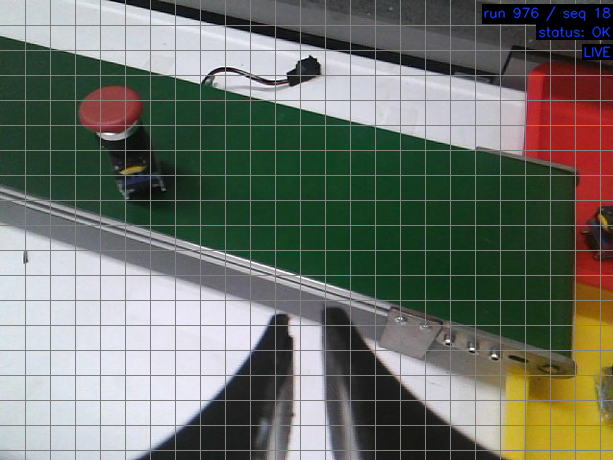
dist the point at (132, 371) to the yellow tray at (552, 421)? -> ~29.6 centimeters
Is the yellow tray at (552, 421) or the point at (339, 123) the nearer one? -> the yellow tray at (552, 421)
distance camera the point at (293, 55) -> ~54.2 centimeters
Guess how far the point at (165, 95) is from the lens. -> ~40.6 centimeters
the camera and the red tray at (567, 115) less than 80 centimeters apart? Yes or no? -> yes
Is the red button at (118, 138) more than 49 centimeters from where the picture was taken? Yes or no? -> no
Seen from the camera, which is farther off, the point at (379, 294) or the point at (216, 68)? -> the point at (216, 68)
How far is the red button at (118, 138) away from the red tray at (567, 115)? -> ~43.5 centimeters
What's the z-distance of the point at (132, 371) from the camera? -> ~34.6 centimeters
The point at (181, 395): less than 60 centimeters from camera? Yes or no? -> yes
